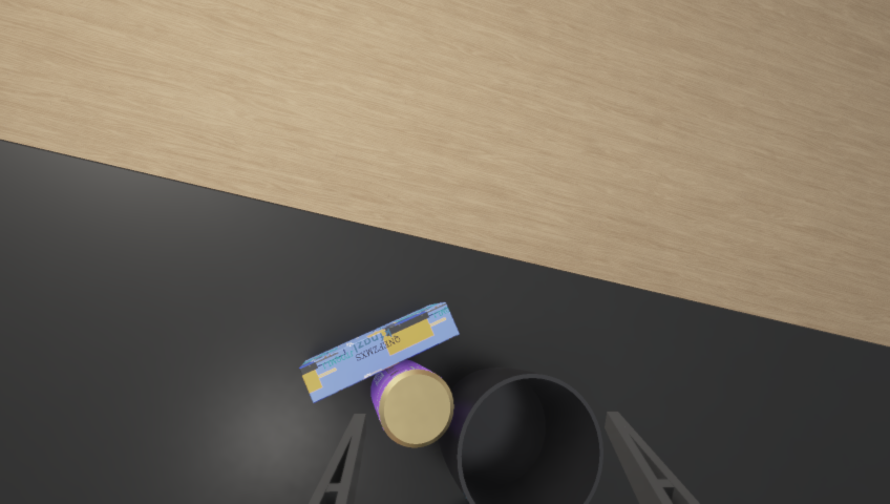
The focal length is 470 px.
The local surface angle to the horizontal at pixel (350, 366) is 0 deg.
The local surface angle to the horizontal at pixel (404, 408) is 0 deg.
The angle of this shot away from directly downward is 15 deg.
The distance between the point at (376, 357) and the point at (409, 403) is 6cm.
